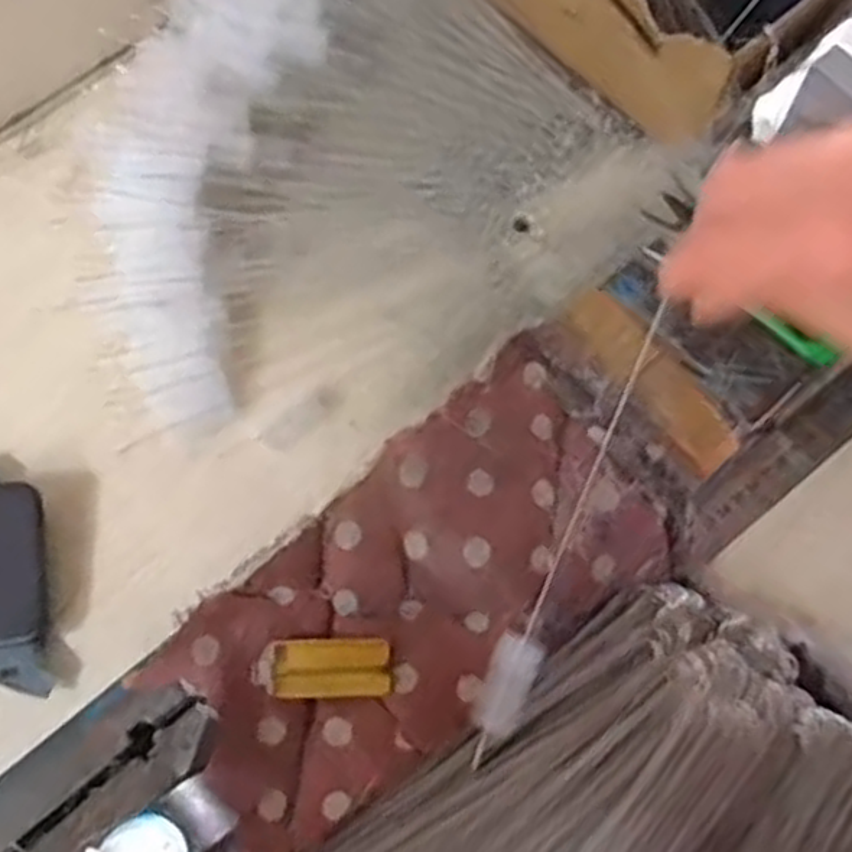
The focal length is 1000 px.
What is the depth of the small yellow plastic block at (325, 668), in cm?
41.4
